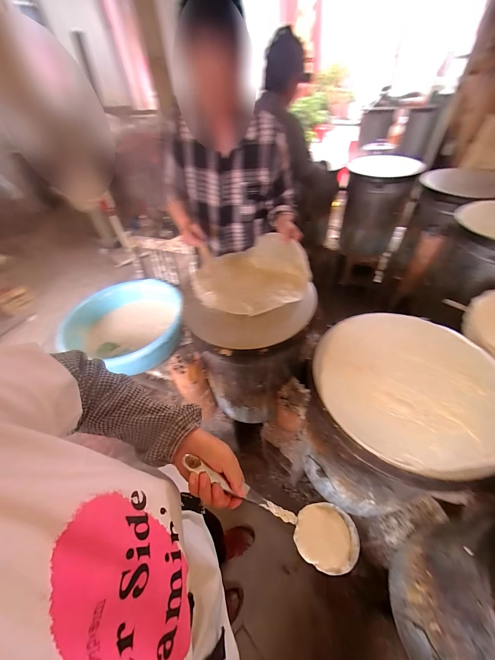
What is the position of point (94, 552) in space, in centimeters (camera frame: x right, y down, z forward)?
(-12.2, 17.7, 20.1)

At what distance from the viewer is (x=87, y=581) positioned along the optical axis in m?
0.190

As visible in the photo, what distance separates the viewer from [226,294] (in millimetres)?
778

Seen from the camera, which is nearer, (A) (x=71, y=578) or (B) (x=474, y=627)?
(A) (x=71, y=578)

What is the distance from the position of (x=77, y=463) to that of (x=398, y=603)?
0.851 meters

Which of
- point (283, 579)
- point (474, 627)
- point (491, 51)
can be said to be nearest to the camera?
point (474, 627)

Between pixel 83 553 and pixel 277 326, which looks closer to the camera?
pixel 83 553

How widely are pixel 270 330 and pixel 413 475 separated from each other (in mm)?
406

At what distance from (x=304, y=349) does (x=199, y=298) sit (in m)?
0.370

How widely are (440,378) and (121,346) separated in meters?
1.193

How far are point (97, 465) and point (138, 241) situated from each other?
3.921 feet

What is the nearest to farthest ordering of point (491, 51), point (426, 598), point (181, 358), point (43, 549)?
point (43, 549) < point (426, 598) < point (181, 358) < point (491, 51)

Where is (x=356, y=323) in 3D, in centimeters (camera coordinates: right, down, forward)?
(28.3, -1.8, 65.7)

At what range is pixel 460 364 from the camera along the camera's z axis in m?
0.545

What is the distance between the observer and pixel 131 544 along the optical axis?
0.228m

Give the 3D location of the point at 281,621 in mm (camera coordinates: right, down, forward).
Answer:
(128, 1096, 949)

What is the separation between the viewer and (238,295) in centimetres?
76.6

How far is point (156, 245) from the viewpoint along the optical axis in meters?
1.216

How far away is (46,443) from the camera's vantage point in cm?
23.8

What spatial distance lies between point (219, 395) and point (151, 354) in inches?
13.21

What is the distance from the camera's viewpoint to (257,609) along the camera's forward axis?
0.983 metres

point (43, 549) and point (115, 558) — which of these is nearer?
point (43, 549)

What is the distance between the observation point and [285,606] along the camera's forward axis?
97.7 centimetres
